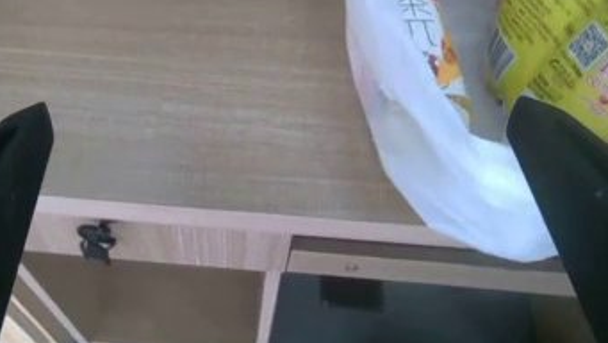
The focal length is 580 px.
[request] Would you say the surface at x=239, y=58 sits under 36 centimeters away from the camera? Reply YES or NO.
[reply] NO
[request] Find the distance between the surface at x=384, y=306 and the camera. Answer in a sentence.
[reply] From the viewpoint of this photo, the surface at x=384, y=306 is 113.3 centimeters away.
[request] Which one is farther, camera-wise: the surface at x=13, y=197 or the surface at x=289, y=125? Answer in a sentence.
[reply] For the surface at x=13, y=197 versus the surface at x=289, y=125, the deeper object is the surface at x=289, y=125.
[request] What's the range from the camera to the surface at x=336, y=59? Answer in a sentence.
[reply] Looking through the camera, the surface at x=336, y=59 is about 48.9 centimeters away.
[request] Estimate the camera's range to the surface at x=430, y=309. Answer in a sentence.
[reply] Relative to the camera, the surface at x=430, y=309 sits at a depth of 114.0 centimeters.
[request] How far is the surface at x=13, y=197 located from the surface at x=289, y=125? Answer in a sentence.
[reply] The distance of the surface at x=13, y=197 from the surface at x=289, y=125 is about 34.8 centimeters.
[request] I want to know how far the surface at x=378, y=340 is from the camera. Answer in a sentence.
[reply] Relative to the camera, the surface at x=378, y=340 sits at a depth of 110.2 centimeters.
